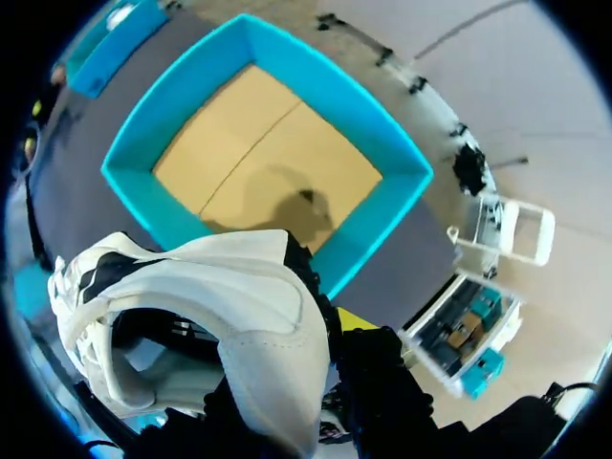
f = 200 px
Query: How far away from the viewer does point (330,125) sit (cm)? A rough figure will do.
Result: 32 cm.
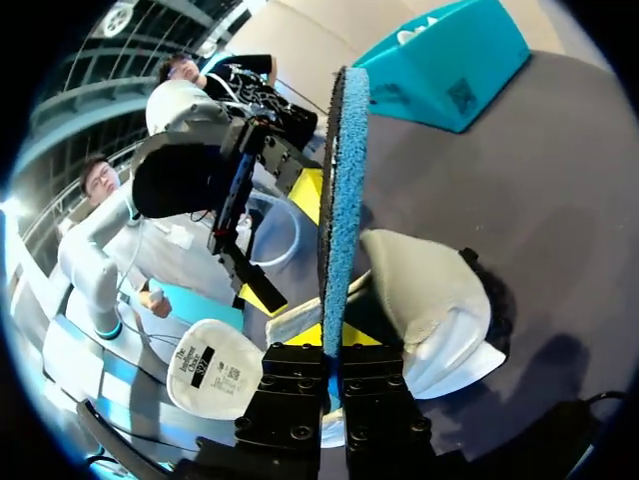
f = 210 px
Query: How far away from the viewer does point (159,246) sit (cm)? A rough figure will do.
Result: 63 cm.
